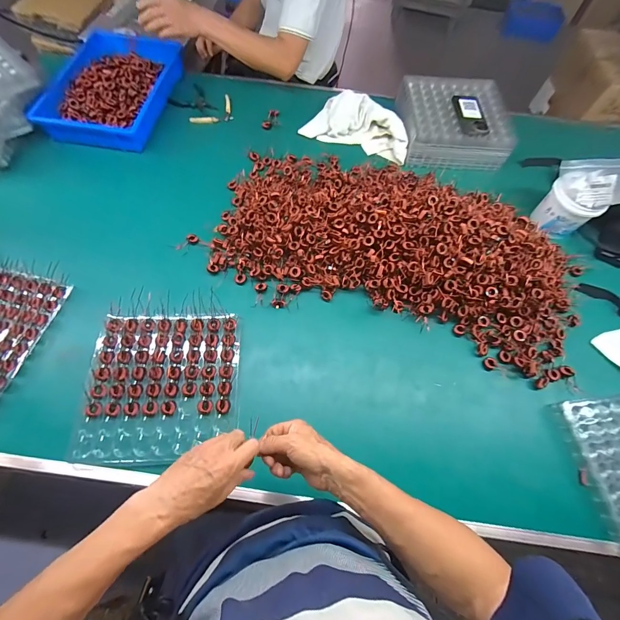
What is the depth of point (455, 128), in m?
0.942
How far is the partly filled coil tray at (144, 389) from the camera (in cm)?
63.3
